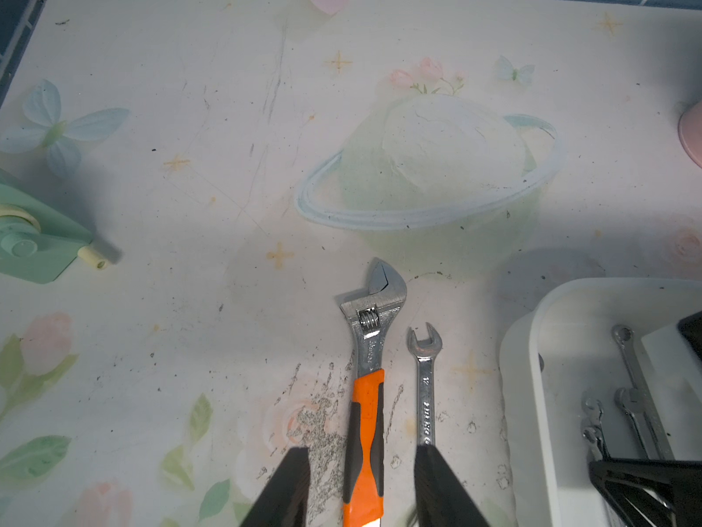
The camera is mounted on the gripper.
Which of the spot at pixel (492, 172) or the spot at pixel (300, 467) is the shorter distance from the camera? -> The spot at pixel (300, 467), it seems.
What distance separates the spot at pixel (560, 36) from the camera? Report lengths in millimeters. A rough figure will do. -> 350 millimetres or so.
Are the camera and the spot at pixel (528, 20) less than 220 millimetres apart? Reply YES or NO. -> NO
Let me know the depth of the spot at pixel (359, 119). Report lengths in millimeters. A rough figure will do. -> I'd say 311 millimetres.
How far is the spot at pixel (644, 394) from where the picture was taken? Report lengths in millimeters. A rough figure will do. -> Approximately 223 millimetres.
